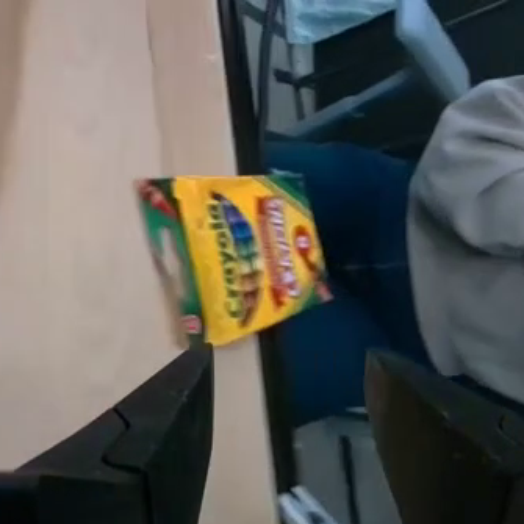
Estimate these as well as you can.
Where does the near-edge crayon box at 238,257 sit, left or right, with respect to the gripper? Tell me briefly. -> In this image, the near-edge crayon box at 238,257 sits on the gripper's left.
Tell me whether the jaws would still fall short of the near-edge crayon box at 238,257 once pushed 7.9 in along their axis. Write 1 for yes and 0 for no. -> 0
